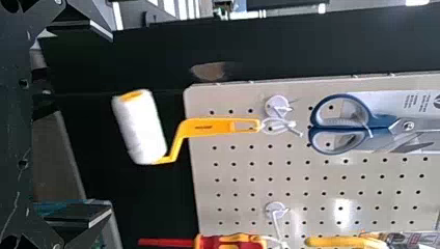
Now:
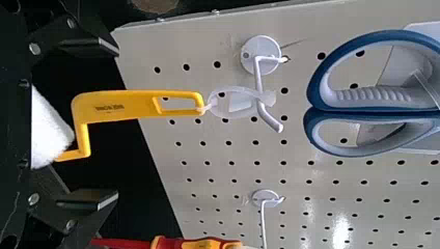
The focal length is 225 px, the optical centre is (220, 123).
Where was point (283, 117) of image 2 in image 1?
[289, 145]
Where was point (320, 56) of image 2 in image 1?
[309, 108]
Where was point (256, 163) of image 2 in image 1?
[270, 179]
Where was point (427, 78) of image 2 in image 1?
[358, 113]
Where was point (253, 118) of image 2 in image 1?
[269, 146]
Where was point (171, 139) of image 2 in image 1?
[211, 161]
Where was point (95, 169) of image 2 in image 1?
[128, 195]
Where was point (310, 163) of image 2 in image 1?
[306, 179]
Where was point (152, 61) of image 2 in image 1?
[209, 107]
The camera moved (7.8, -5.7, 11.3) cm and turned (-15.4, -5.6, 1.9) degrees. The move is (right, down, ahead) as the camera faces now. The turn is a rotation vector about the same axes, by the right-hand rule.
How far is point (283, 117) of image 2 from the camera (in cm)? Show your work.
In image 1: (289, 145)
Lens distortion: small
Corrected for the turn = (289, 145) rotated by (15.4, 5.6, -1.9) degrees = (315, 81)
Shift in y = 81 - 117 = -36 px
Pixels from centre = 81 - 123 = -42 px
Depth = (focal length · move down - pixels from centre · move ahead) / shift = (225 · (-5.7) - (-42) · 11.3) / (-36) = (-1282.5 - (-474.6)) / (-36) = -807.9 / (-36) = 22.4 cm
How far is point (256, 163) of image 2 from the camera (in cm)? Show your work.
In image 1: (270, 179)
Lens distortion: small
Corrected for the turn = (270, 179) rotated by (15.4, 5.6, -1.9) degrees = (293, 116)
Shift in y = 116 - 163 = -47 px
Pixels from centre = 116 - 123 = -7 px
Depth = (focal length · move down - pixels from centre · move ahead) / shift = (225 · (-5.7) - (-7) · 11.3) / (-47) = (-1282.5 - (-79.1)) / (-47) = -1203.4 / (-47) = 25.6 cm
